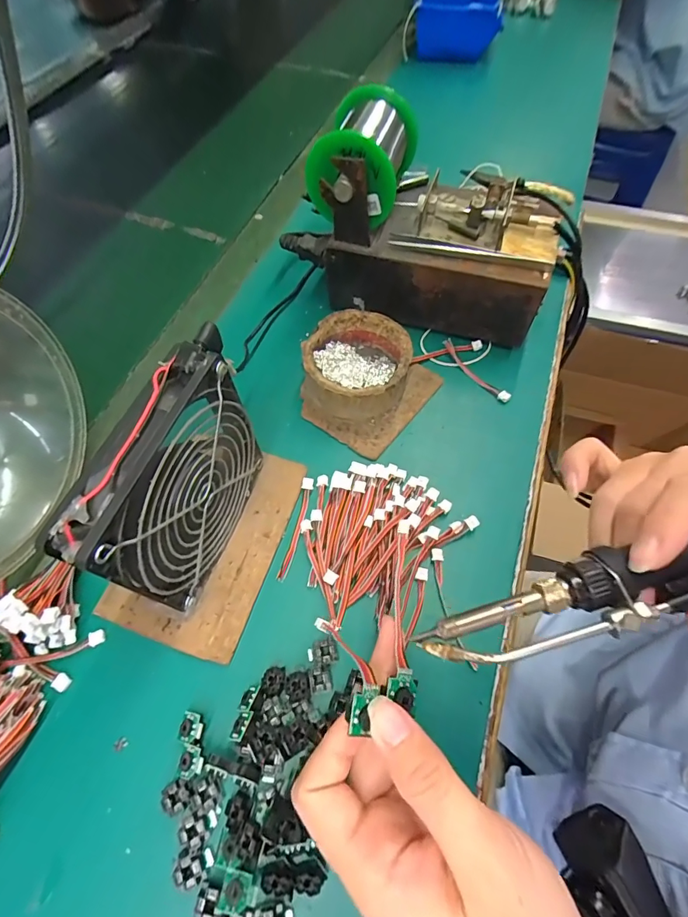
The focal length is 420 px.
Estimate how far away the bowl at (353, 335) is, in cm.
34.0
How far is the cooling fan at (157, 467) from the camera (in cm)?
24.2
